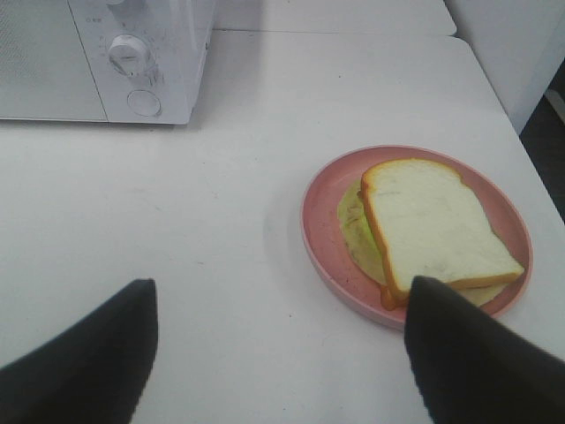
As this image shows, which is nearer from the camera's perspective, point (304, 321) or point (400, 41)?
point (304, 321)

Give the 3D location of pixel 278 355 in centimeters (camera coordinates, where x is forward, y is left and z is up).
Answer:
(35.7, 0.3, -13.0)

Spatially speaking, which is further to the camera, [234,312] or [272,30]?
[272,30]

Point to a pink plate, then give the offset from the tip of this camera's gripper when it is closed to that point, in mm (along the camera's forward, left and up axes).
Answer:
[322, 243], offset (295, -38, -15)

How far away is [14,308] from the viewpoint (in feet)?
1.24

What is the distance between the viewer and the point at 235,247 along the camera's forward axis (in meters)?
0.42

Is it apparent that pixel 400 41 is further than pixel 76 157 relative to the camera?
Yes

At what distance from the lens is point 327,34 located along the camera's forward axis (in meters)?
0.69

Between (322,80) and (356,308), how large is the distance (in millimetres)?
345

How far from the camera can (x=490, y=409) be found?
80 millimetres

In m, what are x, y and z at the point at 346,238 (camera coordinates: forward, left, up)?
(0.408, -0.060, -0.040)

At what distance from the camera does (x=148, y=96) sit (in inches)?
19.03

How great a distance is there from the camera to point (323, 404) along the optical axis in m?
0.33

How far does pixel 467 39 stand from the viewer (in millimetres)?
691

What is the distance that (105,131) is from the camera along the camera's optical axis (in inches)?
20.70

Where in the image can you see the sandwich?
(437, 225)

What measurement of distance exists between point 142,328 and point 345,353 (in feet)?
0.93

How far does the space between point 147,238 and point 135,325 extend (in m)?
0.34

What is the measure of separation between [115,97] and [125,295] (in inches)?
16.87

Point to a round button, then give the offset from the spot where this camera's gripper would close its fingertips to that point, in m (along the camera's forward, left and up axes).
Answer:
(143, 103), offset (0.370, 0.154, 0.132)
